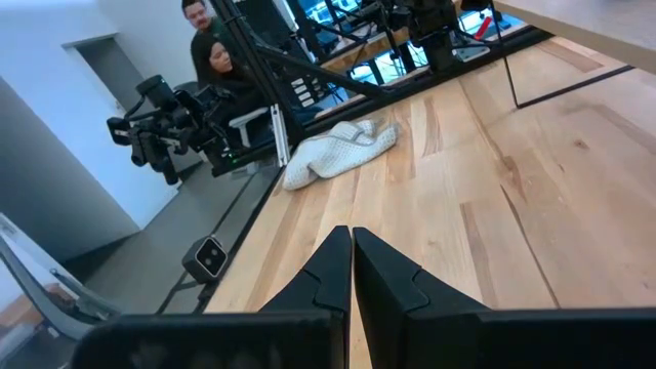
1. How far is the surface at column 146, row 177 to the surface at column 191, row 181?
Estimated: 713 mm.
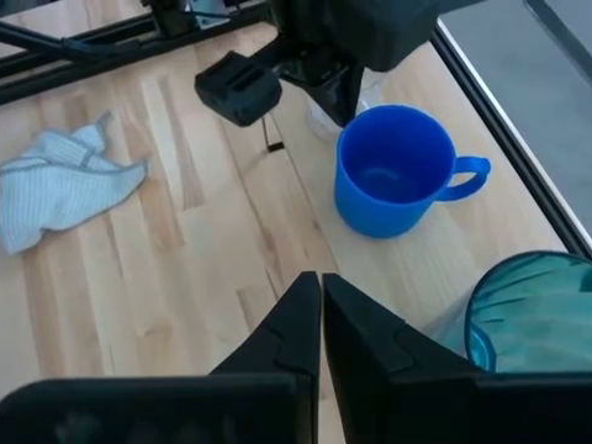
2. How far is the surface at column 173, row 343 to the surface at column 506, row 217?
Estimated: 461 mm.
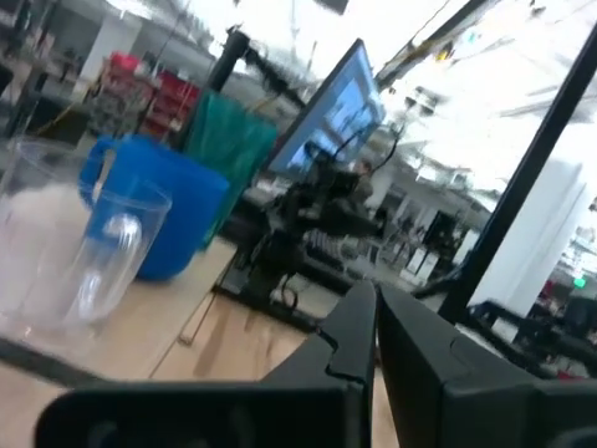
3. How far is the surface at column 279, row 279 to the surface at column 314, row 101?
Estimated: 484 mm.
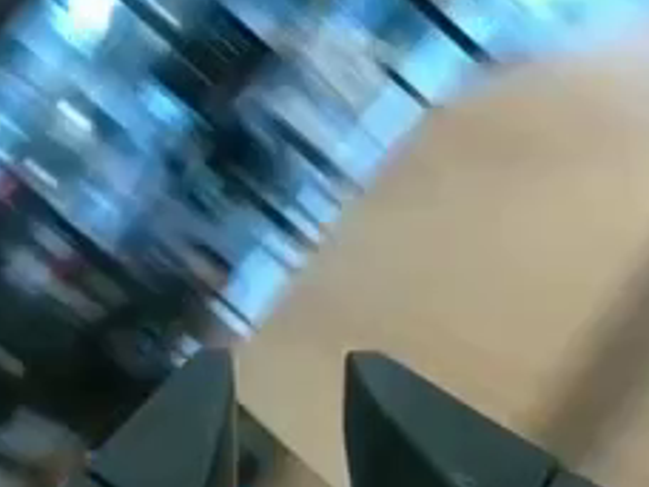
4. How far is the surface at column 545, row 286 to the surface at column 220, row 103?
Estimated: 3121 mm.
